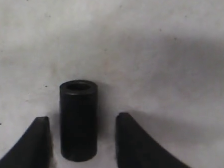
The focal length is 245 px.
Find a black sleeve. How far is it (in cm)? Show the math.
Location: (78, 118)
Endpoints: (79, 80), (79, 161)
Apparent size = 161 - 80 = 81 px
Physical size: about 3.5 cm
Distance = focal length * physical size / apparent size = 245 * 3.5 / 81 = 10.6 cm
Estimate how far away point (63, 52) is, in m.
0.12
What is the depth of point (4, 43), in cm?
11.7
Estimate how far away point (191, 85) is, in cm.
11.2
